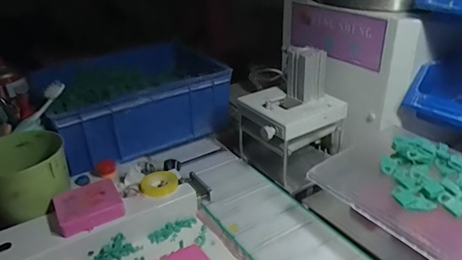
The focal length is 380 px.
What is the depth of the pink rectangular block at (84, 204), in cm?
49.9
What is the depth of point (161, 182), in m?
0.538
